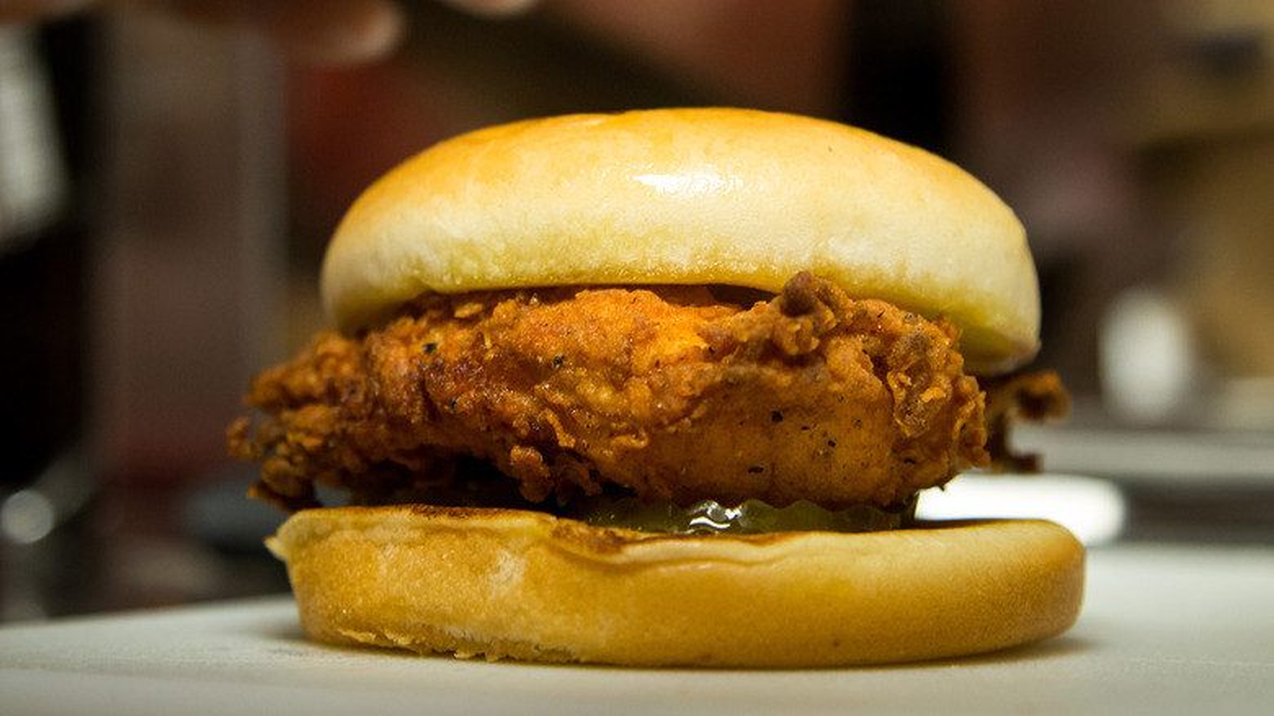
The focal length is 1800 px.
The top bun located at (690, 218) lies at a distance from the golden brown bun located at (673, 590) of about 50 millimetres.
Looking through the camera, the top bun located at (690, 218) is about 245 millimetres away.
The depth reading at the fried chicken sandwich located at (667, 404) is 243 millimetres.
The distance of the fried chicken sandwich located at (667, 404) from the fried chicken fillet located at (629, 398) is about 6 millimetres.
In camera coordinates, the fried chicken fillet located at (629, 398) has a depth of 246 millimetres.
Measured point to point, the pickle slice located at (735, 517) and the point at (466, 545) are 38 millimetres apart.
